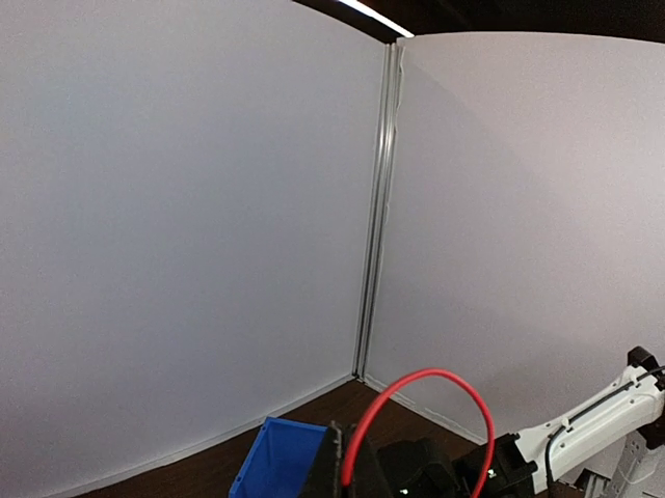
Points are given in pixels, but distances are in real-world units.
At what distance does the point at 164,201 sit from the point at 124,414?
0.404 m

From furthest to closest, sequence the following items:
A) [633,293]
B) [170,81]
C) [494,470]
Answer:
1. [633,293]
2. [170,81]
3. [494,470]

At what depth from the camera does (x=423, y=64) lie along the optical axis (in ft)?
2.525

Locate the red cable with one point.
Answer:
(424, 372)

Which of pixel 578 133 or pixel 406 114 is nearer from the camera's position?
pixel 578 133

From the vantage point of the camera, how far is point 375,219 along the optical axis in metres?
0.915

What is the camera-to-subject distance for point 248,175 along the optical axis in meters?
0.629

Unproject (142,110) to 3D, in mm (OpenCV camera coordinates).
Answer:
(-309, -232, 452)

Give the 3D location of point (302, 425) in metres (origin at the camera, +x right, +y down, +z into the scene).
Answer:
(-0.074, 0.320, 0.620)

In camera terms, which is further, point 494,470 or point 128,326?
point 128,326

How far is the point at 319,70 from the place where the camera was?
0.677m

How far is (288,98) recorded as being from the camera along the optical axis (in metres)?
0.644

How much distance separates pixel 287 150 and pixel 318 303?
373mm

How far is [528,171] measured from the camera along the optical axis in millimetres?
643

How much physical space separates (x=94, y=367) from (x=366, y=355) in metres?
0.743

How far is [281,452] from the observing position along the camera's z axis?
638 millimetres

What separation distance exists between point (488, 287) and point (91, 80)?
2.791 ft

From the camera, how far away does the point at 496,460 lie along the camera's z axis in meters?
0.297
